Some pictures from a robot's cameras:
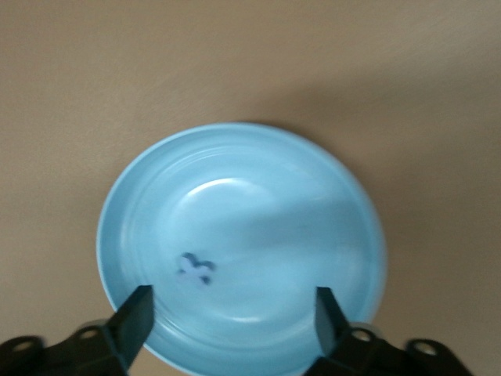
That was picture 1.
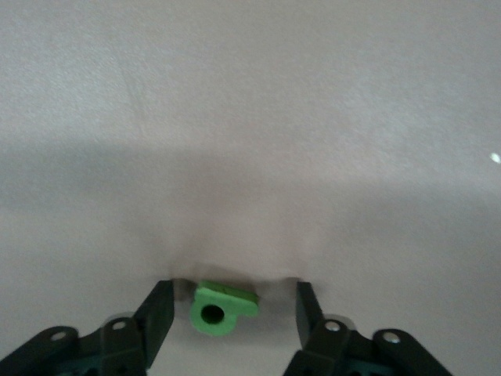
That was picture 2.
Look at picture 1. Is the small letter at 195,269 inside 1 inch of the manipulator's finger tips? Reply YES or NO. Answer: NO
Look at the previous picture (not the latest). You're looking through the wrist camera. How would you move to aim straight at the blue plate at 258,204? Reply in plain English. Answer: 0.6 inches right and 1.9 inches up to line up with the blue plate at 258,204.
